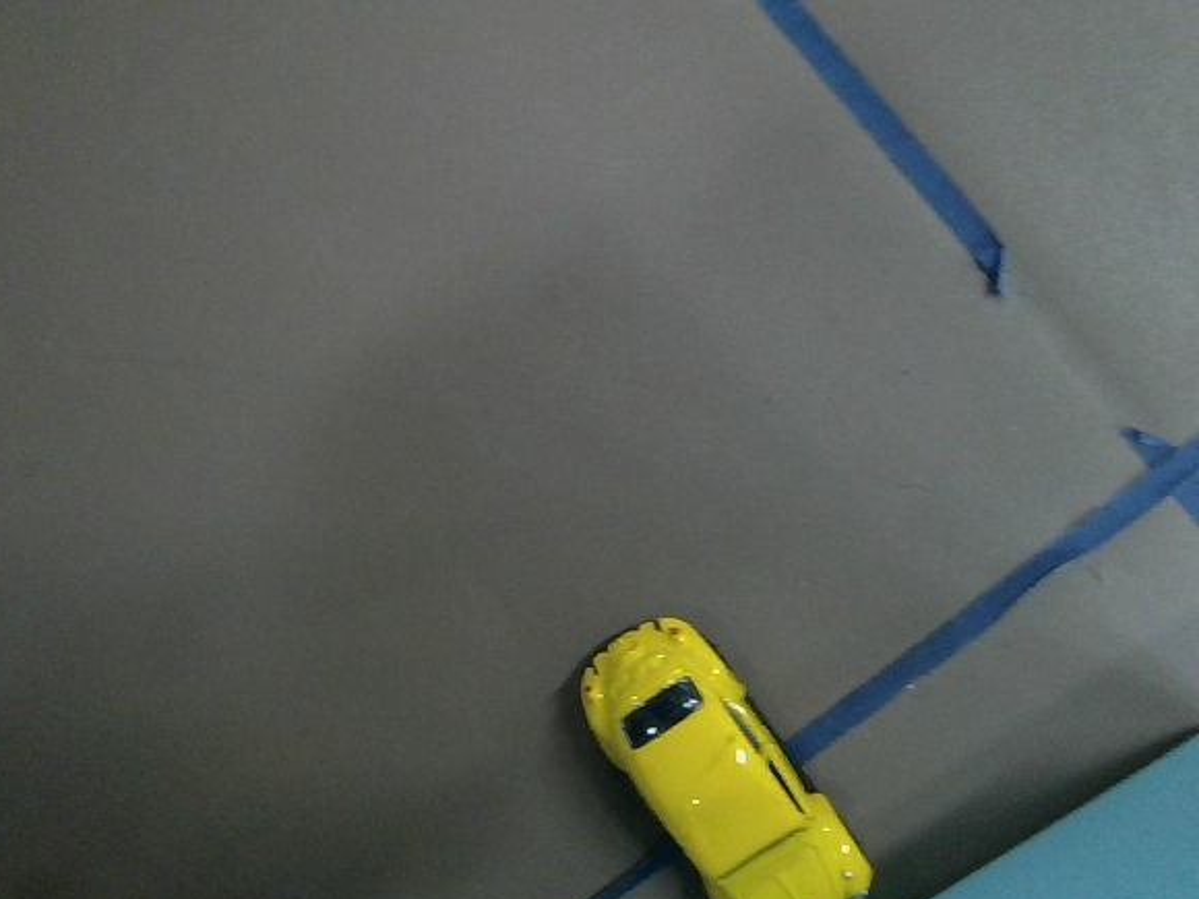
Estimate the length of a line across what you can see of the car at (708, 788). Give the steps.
Actual size ≈ 4.2 cm
Opposite edges: (662, 821), (776, 742)
Size in pixels = √((776 - 662)² + (821 - 742)²) = 139 px
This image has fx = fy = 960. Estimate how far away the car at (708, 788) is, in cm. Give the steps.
Depth = focal length × actual size / size in pixels = 960 × 4.2 / 139 = 29.0 cm
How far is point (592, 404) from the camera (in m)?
0.311
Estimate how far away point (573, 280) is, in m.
0.309
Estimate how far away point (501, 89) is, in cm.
30.8
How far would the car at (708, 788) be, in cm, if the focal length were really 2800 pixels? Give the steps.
Depth = focal length × actual size / size in pixels = 2800 × 4.2 / 139 = 84.6 cm
